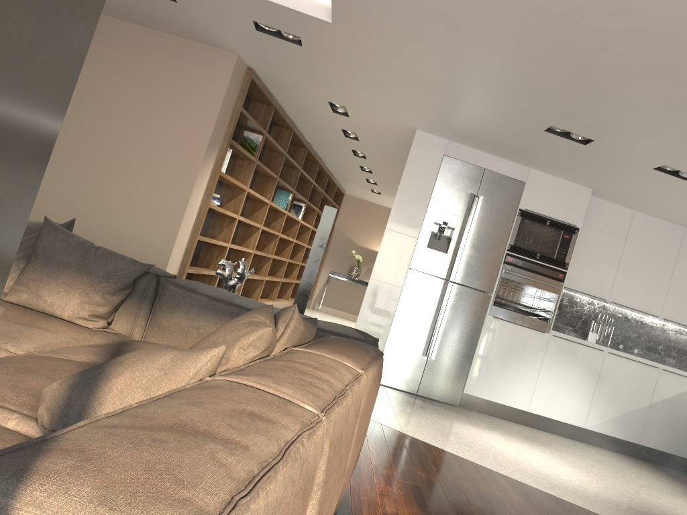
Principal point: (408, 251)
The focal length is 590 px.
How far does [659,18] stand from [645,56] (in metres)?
0.39

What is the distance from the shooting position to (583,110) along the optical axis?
408 cm

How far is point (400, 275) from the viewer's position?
5.77 meters

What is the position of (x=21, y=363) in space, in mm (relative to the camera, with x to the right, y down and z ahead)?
(-1102, 319, 1678)

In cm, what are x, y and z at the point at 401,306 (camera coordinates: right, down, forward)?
(-7, 53, 578)

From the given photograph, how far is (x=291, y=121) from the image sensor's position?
7.11m

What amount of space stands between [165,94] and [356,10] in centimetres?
242

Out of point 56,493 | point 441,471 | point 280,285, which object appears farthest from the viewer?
point 280,285

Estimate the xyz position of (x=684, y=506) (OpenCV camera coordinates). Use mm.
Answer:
(2112, 1952, 4517)

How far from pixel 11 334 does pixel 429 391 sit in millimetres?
4181

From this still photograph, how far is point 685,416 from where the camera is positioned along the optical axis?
6091 millimetres

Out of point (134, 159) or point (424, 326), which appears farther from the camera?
point (424, 326)

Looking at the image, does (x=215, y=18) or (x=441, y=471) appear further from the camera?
(x=215, y=18)

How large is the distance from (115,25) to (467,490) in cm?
488

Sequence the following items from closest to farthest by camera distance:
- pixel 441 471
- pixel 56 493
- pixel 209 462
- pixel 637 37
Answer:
pixel 56 493 < pixel 209 462 < pixel 637 37 < pixel 441 471

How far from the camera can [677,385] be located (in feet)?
20.0

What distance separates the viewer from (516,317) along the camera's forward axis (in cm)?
591

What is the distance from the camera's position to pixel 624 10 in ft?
9.04

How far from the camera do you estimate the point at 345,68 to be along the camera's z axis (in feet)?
15.5

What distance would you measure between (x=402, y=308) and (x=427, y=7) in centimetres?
313

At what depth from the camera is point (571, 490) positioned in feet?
12.9

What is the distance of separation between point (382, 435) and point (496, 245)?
2.64m
